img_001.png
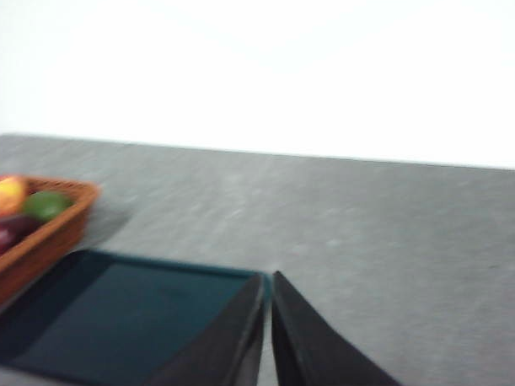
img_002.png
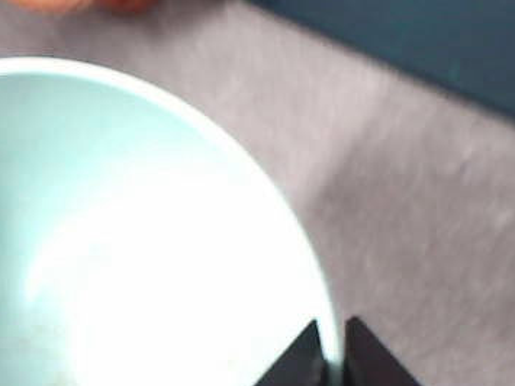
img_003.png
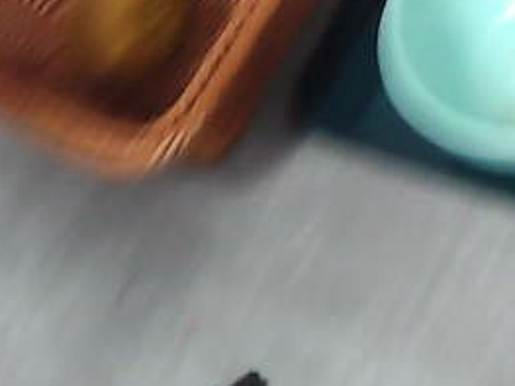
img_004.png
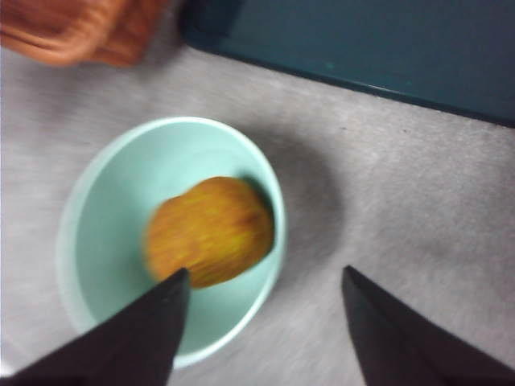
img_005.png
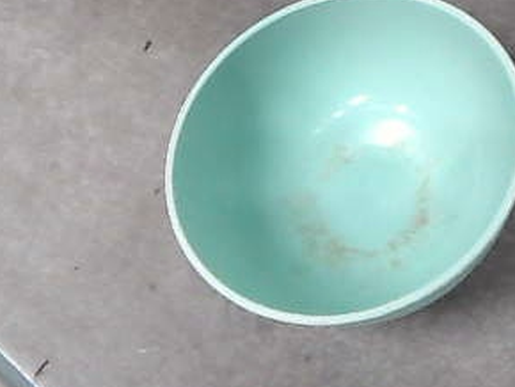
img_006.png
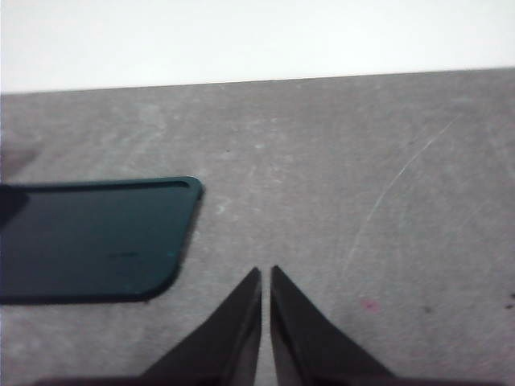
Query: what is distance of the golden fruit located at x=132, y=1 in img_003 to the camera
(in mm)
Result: 450
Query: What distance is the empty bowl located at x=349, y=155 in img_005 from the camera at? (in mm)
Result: 321
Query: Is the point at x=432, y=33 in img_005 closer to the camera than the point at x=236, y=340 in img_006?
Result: nope
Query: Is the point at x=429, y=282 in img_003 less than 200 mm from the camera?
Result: nope
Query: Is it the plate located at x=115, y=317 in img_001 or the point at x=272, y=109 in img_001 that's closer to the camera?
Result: plate located at x=115, y=317 in img_001
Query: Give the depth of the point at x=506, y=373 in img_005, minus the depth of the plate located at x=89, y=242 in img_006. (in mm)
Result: -48
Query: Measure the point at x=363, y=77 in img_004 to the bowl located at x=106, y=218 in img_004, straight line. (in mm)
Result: 170
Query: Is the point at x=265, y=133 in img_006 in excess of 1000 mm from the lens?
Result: nope
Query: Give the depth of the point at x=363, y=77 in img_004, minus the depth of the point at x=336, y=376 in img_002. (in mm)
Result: 114
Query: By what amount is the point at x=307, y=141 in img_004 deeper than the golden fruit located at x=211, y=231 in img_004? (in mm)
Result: 45
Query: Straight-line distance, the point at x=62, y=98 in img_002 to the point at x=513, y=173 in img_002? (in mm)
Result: 180
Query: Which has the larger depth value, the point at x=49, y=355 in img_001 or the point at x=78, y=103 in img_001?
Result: point at x=78, y=103 in img_001
